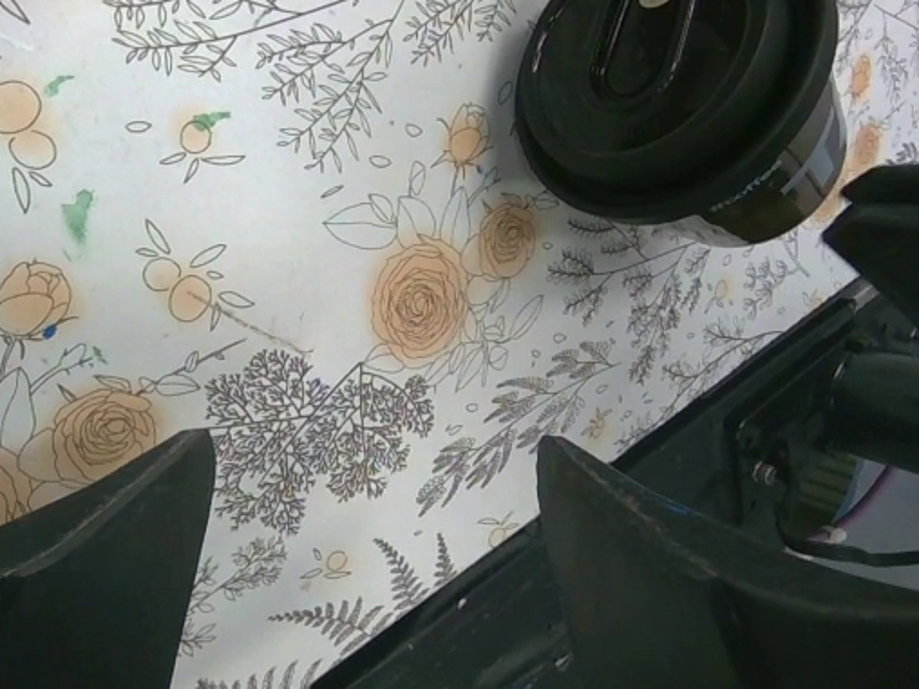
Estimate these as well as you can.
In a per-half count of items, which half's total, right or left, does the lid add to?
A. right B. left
A.
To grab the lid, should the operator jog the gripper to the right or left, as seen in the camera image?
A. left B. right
B.
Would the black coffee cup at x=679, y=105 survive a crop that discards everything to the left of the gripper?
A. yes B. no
A.
